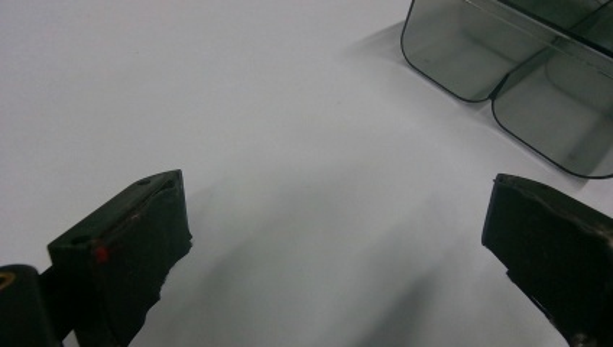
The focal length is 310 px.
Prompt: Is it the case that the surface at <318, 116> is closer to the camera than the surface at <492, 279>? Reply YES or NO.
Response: NO

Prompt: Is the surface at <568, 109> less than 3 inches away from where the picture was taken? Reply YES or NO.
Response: NO

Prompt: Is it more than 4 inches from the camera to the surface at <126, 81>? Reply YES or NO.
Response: YES

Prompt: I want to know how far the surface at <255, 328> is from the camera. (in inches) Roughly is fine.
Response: 4 inches

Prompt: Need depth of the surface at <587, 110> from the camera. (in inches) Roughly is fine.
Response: 7 inches

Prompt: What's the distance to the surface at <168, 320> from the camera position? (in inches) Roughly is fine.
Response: 4 inches

